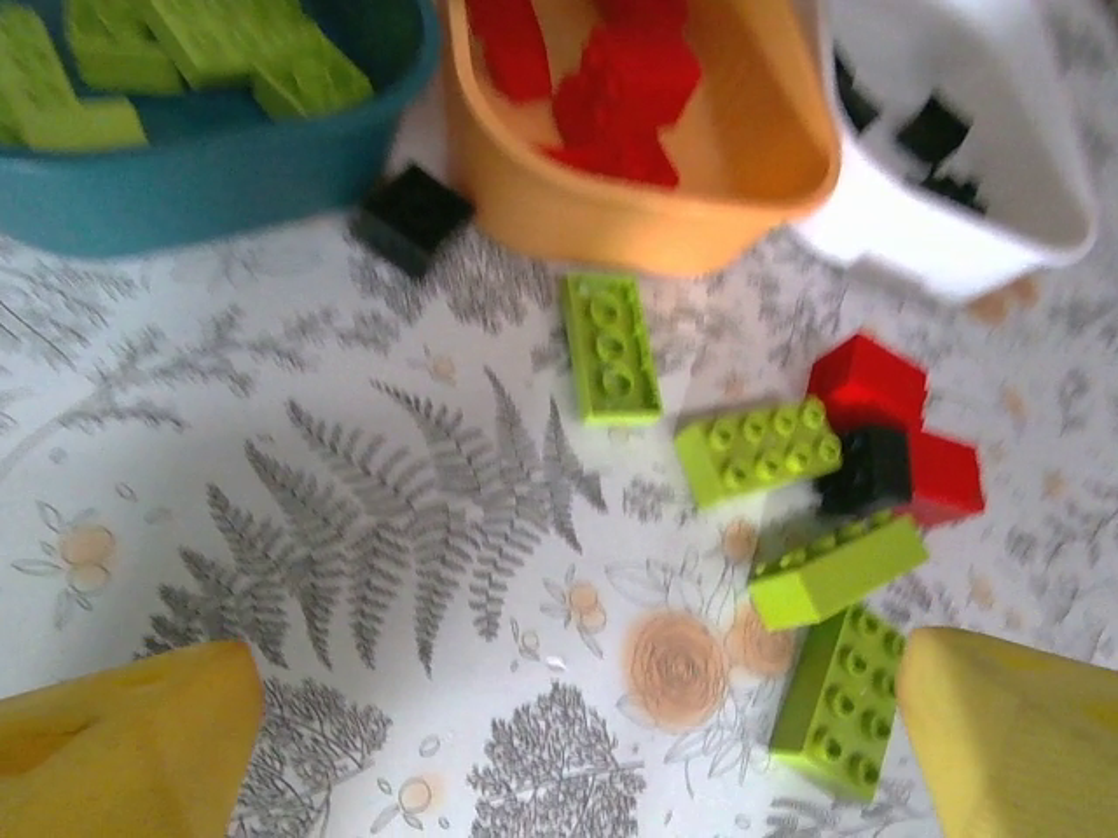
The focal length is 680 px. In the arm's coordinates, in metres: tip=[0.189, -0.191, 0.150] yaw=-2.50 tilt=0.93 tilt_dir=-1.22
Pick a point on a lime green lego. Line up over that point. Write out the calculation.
Lime green lego: at (607, 332)
Where the gripper would land: (420, 701)
Error right in the image ≈ 0.061 m
Error up in the image ≈ 0.137 m
Image right, in the arm's axes = (cos(yaw), sin(yaw)) = (cos(-2.50), sin(-2.50)) = (-0.801, -0.598)
Image up, in the arm's axes = (-sin(yaw), cos(yaw)) = (0.598, -0.801)
Move = error right × image right + error up × image up = 0.061 × (-0.801, -0.598) + 0.137 × (0.598, -0.801) = (0.033, -0.146) m
Target = tip + move = (0.189, -0.191) + (0.033, -0.146) = (0.222, -0.337) m
Distance to move = √(0.033² + (-0.146)²) = 0.150 m
Lined up already (within 0.02 m)? 0.150 ≥ 0.02, so no
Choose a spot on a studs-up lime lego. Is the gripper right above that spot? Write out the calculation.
Studs-up lime lego: at (736, 454)
Where the gripper would land: (420, 701)
Error right in the image ≈ 0.111 m
Error up in the image ≈ 0.088 m
Image right, in the arm's axes = (cos(yaw), sin(yaw)) = (cos(-2.50), sin(-2.50)) = (-0.801, -0.598)
Image up, in the arm's axes = (-sin(yaw), cos(yaw)) = (0.598, -0.801)
Move = error right × image right + error up × image up = 0.111 × (-0.801, -0.598) + 0.088 × (0.598, -0.801) = (-0.036, -0.137) m
Target = tip + move = (0.189, -0.191) + (-0.036, -0.137) = (0.153, -0.328) m
Distance to move = √((-0.036)² + (-0.137)²) = 0.142 m
Lined up (within 0.02 m)? 0.142 ≥ 0.02, so no
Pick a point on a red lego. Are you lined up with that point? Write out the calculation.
Red lego: at (867, 384)
Where the gripper would land: (420, 701)
Error right in the image ≈ 0.172 m
Error up in the image ≈ 0.123 m
Image right, in the arm's axes = (cos(yaw), sin(yaw)) = (cos(-2.50), sin(-2.50)) = (-0.801, -0.598)
Image up, in the arm's axes = (-sin(yaw), cos(yaw)) = (0.598, -0.801)
Move = error right × image right + error up × image up = 0.172 × (-0.801, -0.598) + 0.123 × (0.598, -0.801) = (-0.064, -0.201) m
Target = tip + move = (0.189, -0.191) + (-0.064, -0.201) = (0.125, -0.392) m
Distance to move = √((-0.064)² + (-0.201)²) = 0.211 m
Lined up (within 0.02 m)? 0.211 ≥ 0.02, so no
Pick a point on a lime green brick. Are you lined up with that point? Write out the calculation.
Lime green brick: at (821, 576)
Where the gripper would land: (420, 701)
Error right in the image ≈ 0.134 m
Error up in the image ≈ 0.041 m
Image right, in the arm's axes = (cos(yaw), sin(yaw)) = (cos(-2.50), sin(-2.50)) = (-0.801, -0.598)
Image up, in the arm's axes = (-sin(yaw), cos(yaw)) = (0.598, -0.801)
Move = error right × image right + error up × image up = 0.134 × (-0.801, -0.598) + 0.041 × (0.598, -0.801) = (-0.083, -0.113) m
Target = tip + move = (0.189, -0.191) + (-0.083, -0.113) = (0.106, -0.304) m
Distance to move = √((-0.083)² + (-0.113)²) = 0.140 m
Lined up (within 0.02 m)? 0.140 ≥ 0.02, so no
